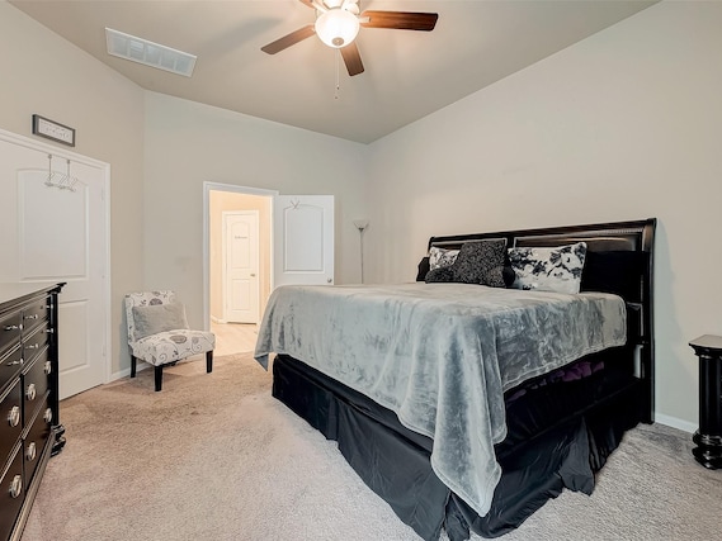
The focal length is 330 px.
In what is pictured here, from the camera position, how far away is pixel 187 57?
117 inches

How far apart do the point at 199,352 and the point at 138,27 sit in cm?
284

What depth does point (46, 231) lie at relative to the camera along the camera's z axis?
2.59 meters

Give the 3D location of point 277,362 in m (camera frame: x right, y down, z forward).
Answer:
(-0.72, 0.79, 2.83)

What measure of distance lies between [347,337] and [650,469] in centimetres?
186

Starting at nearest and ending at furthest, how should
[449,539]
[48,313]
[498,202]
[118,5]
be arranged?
[449,539] → [48,313] → [118,5] → [498,202]

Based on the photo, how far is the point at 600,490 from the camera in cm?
177

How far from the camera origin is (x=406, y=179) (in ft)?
15.5

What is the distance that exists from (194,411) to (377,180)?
3995mm

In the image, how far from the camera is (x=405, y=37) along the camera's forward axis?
278cm

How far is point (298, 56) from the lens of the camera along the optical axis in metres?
3.02

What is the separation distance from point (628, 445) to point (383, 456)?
1.71m

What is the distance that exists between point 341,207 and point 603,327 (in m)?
3.82

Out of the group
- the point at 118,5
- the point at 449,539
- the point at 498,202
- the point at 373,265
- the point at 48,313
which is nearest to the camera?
the point at 449,539

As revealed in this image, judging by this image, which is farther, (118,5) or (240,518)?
(118,5)

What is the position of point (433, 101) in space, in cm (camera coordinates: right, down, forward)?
(84, -199, 398)

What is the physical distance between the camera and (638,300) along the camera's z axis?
2.52 meters

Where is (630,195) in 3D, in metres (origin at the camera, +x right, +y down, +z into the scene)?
(2.08, -0.58, 2.71)

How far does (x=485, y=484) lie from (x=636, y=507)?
39.8 inches

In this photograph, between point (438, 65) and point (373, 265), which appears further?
point (373, 265)

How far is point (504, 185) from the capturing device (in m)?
3.54

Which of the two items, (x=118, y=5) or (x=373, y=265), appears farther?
(x=373, y=265)

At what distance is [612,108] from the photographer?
2778 mm
